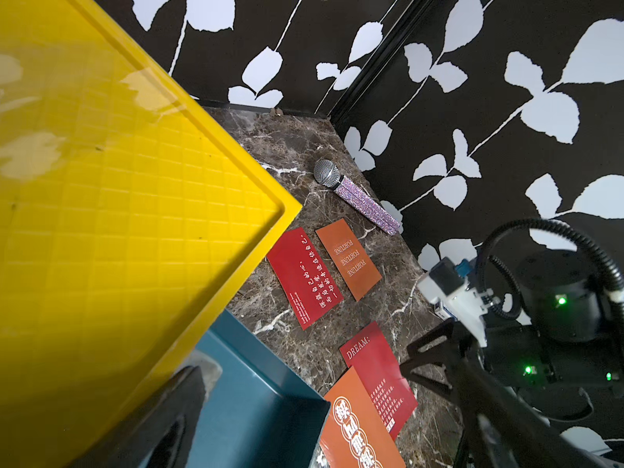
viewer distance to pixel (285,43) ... 50 cm
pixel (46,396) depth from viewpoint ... 8 cm
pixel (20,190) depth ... 9 cm
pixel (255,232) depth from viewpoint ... 14 cm
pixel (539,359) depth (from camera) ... 24 cm
